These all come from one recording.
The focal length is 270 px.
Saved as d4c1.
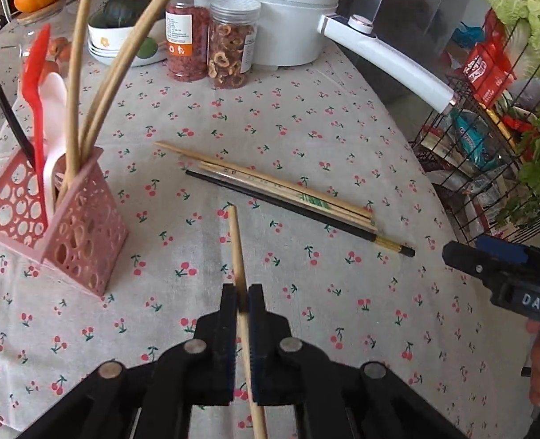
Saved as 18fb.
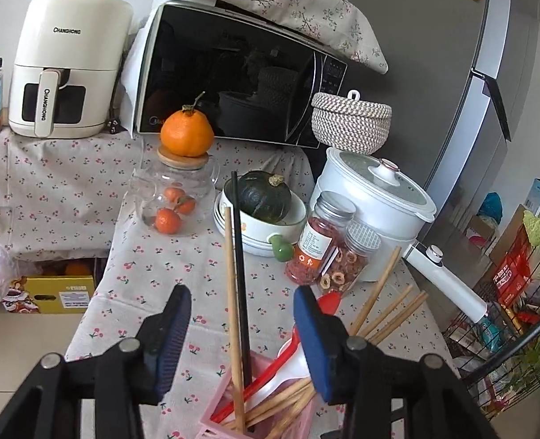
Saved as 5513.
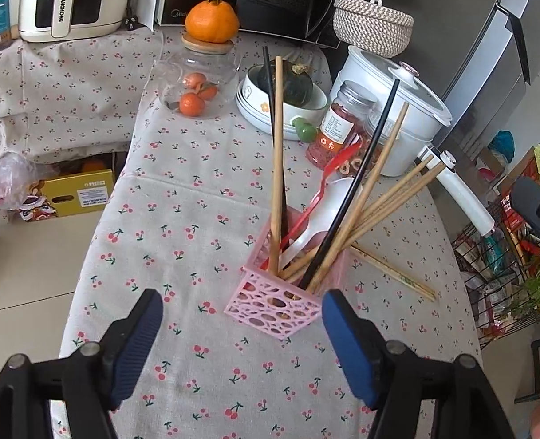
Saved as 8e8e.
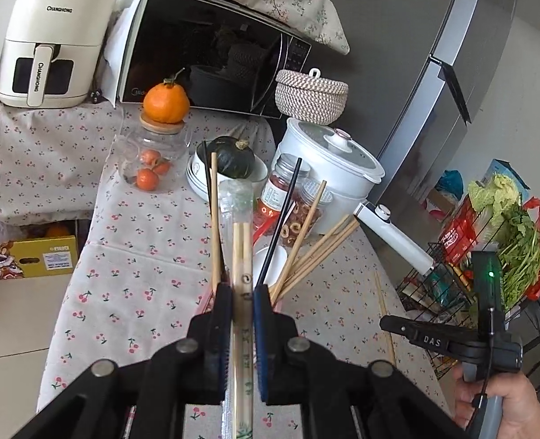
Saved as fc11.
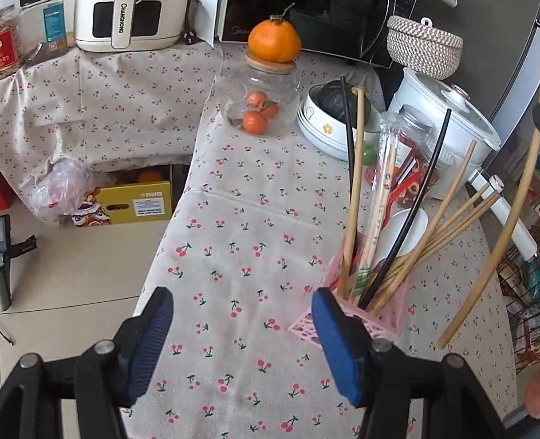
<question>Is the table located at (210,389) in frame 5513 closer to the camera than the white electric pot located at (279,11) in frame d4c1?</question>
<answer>yes</answer>
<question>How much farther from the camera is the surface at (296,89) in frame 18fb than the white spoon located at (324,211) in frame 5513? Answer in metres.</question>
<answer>0.343 metres</answer>
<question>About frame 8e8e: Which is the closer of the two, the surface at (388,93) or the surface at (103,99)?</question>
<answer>the surface at (103,99)</answer>
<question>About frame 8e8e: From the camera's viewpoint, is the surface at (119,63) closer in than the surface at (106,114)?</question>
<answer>yes</answer>
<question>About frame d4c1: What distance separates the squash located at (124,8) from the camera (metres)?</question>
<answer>0.255 metres</answer>
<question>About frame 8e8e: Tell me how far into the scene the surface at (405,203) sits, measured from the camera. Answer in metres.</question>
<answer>1.072 metres</answer>
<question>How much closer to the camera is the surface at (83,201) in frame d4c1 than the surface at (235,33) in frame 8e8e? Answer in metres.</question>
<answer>0.355 metres</answer>
